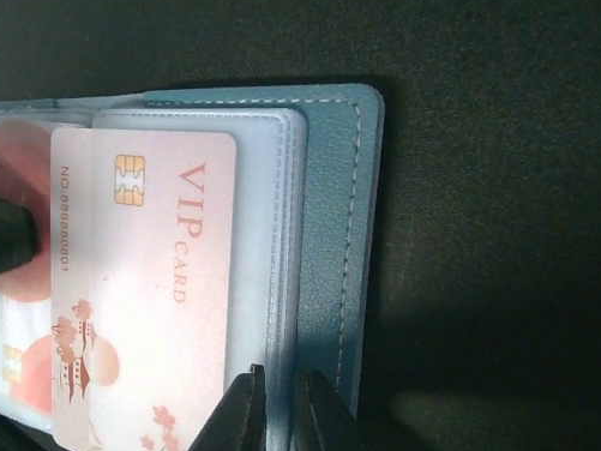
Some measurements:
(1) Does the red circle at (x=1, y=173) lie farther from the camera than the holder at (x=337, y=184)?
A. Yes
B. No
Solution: A
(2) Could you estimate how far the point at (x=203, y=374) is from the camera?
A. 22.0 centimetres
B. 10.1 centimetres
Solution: B
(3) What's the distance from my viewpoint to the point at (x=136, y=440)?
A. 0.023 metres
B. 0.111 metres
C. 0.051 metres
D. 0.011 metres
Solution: B
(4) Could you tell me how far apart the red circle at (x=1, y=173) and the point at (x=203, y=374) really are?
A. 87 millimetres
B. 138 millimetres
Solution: A
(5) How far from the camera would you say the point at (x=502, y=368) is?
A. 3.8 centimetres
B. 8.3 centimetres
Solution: B
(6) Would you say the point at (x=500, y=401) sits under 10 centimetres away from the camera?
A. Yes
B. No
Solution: A
